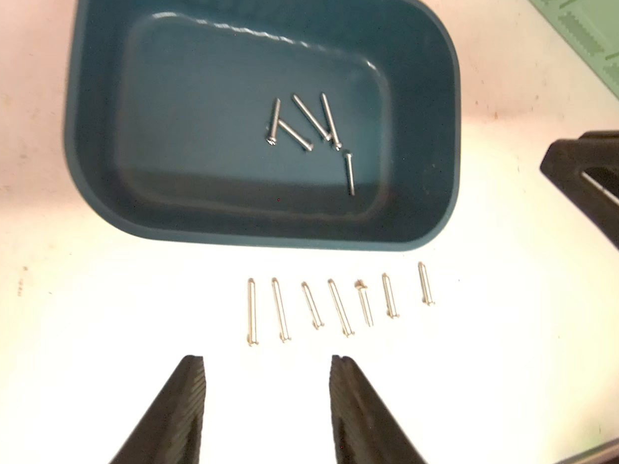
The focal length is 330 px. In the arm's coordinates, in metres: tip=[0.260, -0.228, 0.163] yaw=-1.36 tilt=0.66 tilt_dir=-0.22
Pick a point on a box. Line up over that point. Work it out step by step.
Box: at (106, 101)
Spot straight below the gripper: (199, 288)
Error right in the picture ≈ -0.063 m
Error up in the picture ≈ 0.115 m
Picture right, in the arm's axes = (cos(yaw), sin(yaw)) = (cos(-1.36), sin(-1.36)) = (0.209, -0.978)
Picture up, in the arm's axes = (-sin(yaw), cos(yaw)) = (0.978, 0.209)
Move = error right · picture right + error up · picture up = -0.063 · (0.209, -0.978) + 0.115 · (0.978, 0.209) = (0.099, 0.086) m
Target = tip + move = (0.260, -0.228) + (0.099, 0.086) = (0.359, -0.142) m
Distance to move = √(0.099² + 0.086²) = 0.131 m
Already lined up (within 0.02 m)? 0.131 ≥ 0.02, so no
